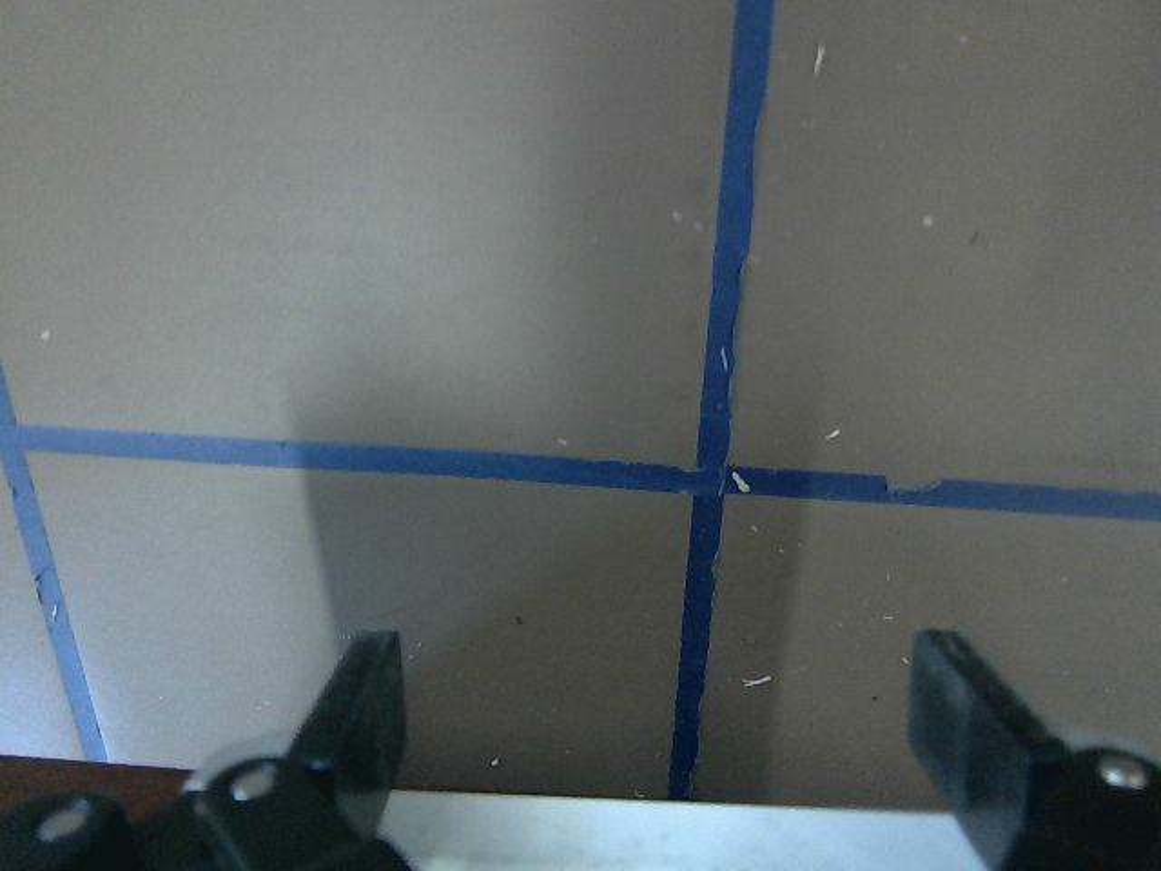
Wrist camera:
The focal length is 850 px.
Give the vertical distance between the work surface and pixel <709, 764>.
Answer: 0.0 centimeters
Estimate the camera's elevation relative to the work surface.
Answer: 24.7 centimeters
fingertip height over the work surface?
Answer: 11.5 centimeters
